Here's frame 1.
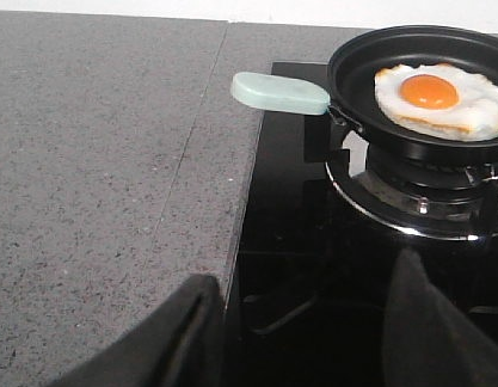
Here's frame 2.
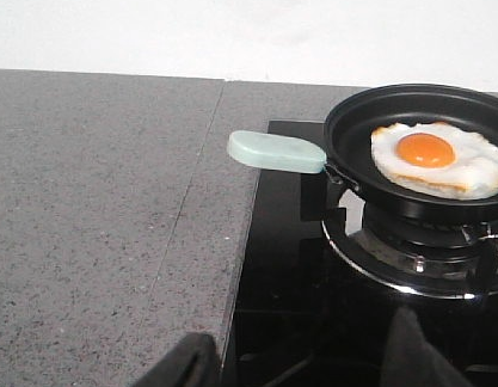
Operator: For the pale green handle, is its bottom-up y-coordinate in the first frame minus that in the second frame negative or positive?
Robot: positive
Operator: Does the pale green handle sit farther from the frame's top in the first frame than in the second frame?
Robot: no
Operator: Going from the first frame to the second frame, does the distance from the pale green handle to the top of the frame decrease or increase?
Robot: increase
